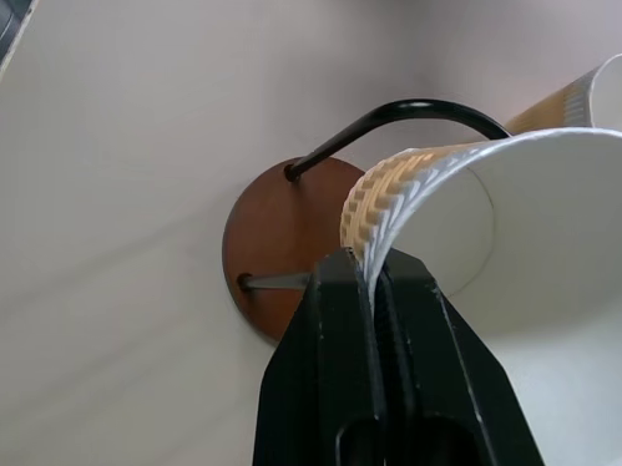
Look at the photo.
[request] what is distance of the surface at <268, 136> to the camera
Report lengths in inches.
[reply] roughly 11.0in
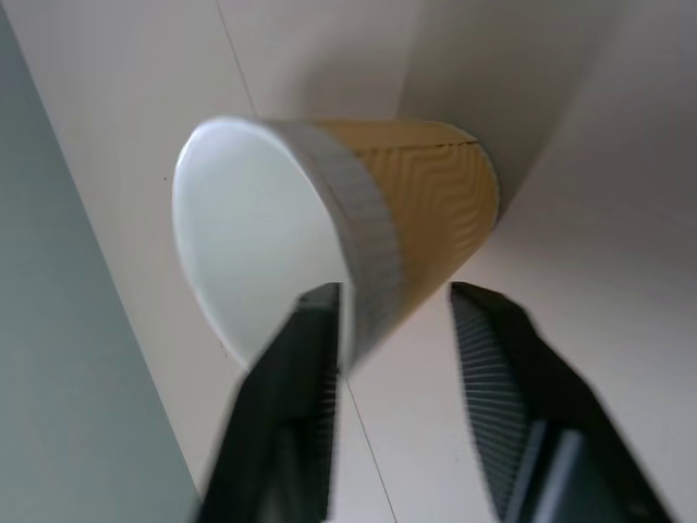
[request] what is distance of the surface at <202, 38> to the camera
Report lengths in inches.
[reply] roughly 9.9in
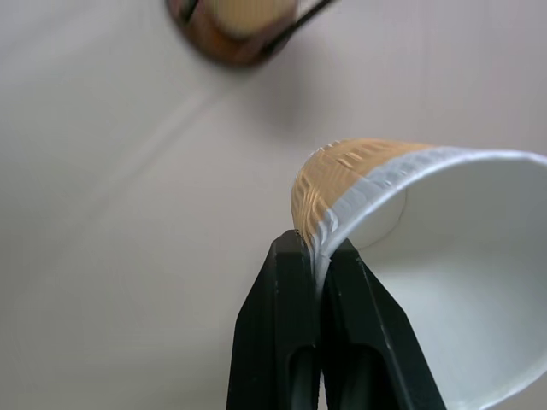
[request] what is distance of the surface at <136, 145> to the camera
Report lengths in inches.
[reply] roughly 9.4in
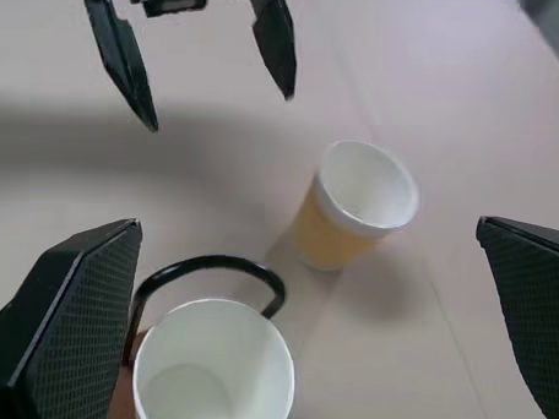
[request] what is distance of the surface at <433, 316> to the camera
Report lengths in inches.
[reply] roughly 16.0in
